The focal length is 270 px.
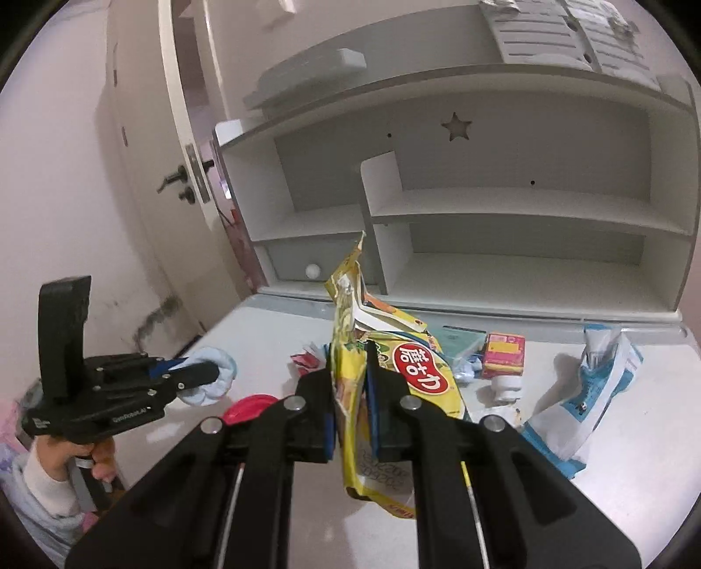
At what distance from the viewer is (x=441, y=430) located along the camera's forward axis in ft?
0.225

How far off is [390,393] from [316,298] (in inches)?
14.72

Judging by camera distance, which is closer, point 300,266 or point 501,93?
point 501,93

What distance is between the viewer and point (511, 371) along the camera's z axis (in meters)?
0.212

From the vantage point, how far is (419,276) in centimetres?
42.2

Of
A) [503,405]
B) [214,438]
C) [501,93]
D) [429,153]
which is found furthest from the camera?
[429,153]

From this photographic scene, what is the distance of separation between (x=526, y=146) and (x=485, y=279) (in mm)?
227

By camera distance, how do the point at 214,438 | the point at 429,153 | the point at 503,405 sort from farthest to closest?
the point at 429,153 → the point at 503,405 → the point at 214,438

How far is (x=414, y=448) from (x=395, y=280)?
14.61 inches

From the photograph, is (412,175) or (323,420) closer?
(323,420)

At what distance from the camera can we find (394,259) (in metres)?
0.432

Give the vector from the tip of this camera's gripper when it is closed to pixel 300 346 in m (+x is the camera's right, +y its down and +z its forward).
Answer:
(-0.065, 0.036, 0.232)

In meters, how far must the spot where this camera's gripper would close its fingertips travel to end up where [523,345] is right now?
0.205

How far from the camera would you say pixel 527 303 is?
293 mm

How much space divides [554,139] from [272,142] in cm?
54.8

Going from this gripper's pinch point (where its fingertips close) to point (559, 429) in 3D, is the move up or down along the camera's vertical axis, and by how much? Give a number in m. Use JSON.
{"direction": "down", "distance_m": 0.059}

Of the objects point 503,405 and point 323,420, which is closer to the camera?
point 323,420

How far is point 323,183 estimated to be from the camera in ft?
1.721

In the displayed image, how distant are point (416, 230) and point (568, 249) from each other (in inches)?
11.17

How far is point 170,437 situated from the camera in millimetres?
287

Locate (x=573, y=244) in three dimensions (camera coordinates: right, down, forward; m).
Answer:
(0.373, -0.080, 0.323)

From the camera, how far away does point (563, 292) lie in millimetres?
285

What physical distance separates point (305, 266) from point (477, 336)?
327 mm

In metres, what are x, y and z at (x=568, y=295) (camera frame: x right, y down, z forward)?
(0.302, 0.002, 0.277)

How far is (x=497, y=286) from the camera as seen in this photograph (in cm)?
34.4

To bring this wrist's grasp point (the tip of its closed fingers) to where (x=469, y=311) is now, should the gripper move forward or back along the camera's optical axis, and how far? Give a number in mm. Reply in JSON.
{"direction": "forward", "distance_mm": 195}

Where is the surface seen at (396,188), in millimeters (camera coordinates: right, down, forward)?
(82, -177, 425)
